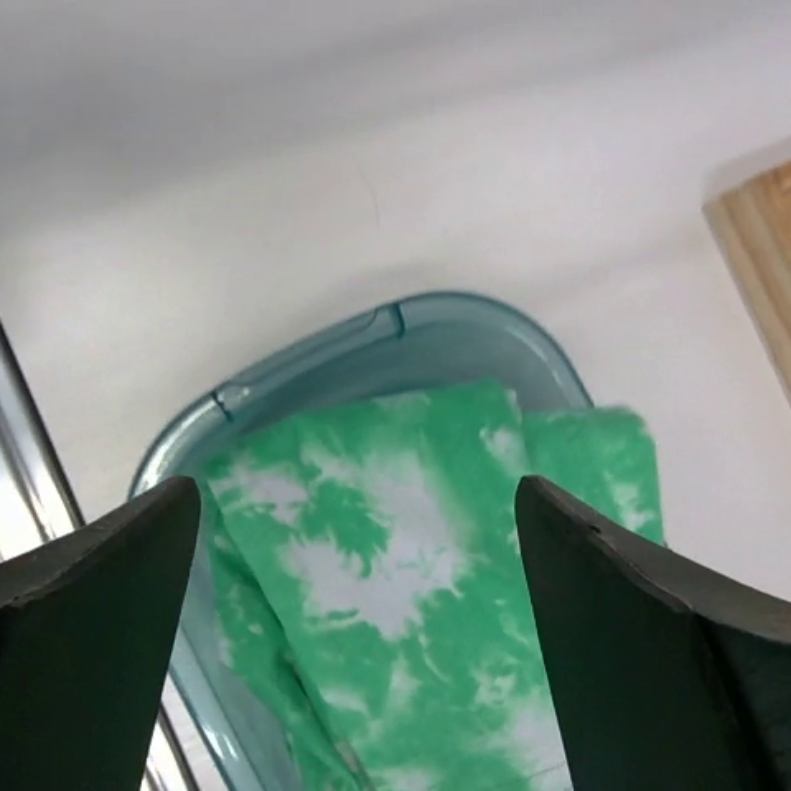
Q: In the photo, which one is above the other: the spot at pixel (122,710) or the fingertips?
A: The fingertips
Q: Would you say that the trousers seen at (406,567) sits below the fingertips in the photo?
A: Yes
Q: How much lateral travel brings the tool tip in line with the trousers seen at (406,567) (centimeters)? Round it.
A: Right by 2 centimeters
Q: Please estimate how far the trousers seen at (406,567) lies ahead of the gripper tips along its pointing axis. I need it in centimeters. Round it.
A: 7 centimeters
